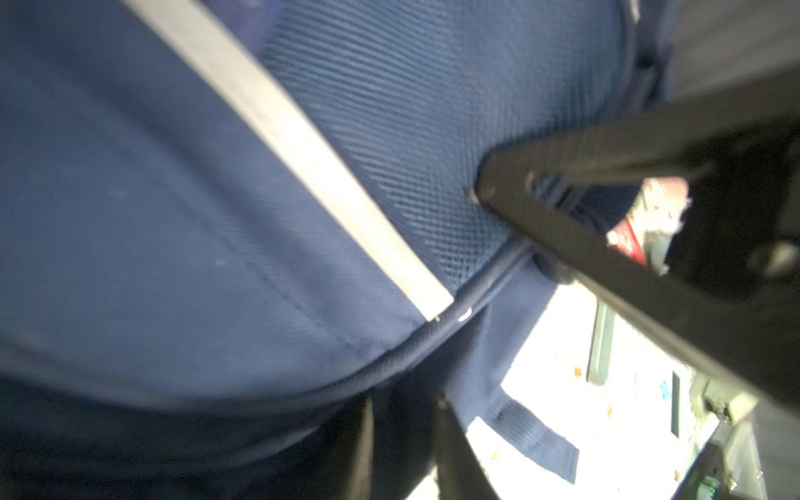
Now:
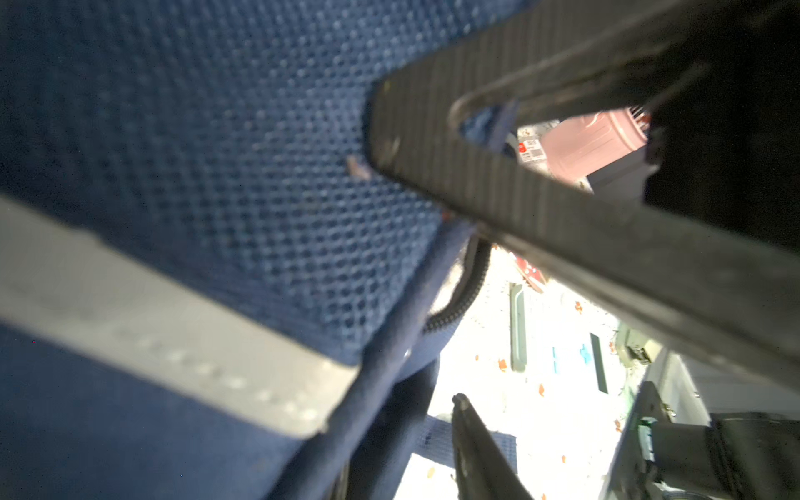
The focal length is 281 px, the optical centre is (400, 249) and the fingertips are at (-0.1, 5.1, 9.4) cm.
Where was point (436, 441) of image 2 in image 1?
[510, 420]
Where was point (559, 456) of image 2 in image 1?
[615, 487]
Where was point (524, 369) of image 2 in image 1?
[603, 383]
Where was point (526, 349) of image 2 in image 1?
[608, 364]
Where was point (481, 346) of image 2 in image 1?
[562, 347]
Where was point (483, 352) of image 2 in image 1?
[563, 354]
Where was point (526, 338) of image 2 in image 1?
[610, 354]
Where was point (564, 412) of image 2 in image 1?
[629, 441]
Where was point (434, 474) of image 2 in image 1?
[498, 458]
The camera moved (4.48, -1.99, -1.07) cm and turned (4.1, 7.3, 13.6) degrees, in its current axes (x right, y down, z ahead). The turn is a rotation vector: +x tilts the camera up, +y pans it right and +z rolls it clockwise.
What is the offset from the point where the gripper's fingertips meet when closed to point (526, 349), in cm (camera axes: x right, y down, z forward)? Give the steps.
Match in image 1: (608, 364)
Lens distortion: small
Corrected for the turn = (608, 364) rotated by (-4.1, -7.3, -13.6) degrees = (583, 331)
Parallax in x = 583 − 526 = 57 px
Pixels from centre = 583 − 400 = 183 px
Depth = (focal length × move right − pixels from centre × move ahead) / parallax = (281 × 4.48 − 183 × (-1.07)) / 57 = (1258.88 − (-195.81)) / 57 = 1454.69 / 57 = 25.5 cm
Right of the camera ≈ 11.5 cm
Down from the camera ≈ 8.5 cm
Offset = (right, down, depth) − fingertips = (11.5, 8.5, 25.5) − (-0.1, 5.1, 9.4) = (11.6, 3.4, 16.1) cm
Between the fingers? no
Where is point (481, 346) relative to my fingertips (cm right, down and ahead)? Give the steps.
Match in image 1: (562, 347)
Lens distortion: small
Corrected for the turn = (562, 347) rotated by (-4.1, -7.3, -13.6) degrees = (540, 327)
Parallax in x = 540 − 481 = 59 px
Pixels from centre = 540 − 400 = 140 px
Depth = (focal length × move right − pixels from centre × move ahead) / parallax = (281 × 4.48 − 140 × (-1.07)) / 59 = (1258.88 − (-149.8)) / 59 = 1408.68 / 59 = 23.9 cm
Right of the camera ≈ 6.9 cm
Down from the camera ≈ 7.8 cm
Offset = (right, down, depth) − fingertips = (6.9, 7.8, 23.9) − (-0.1, 5.1, 9.4) = (7.0, 2.7, 14.5) cm
Between the fingers? no
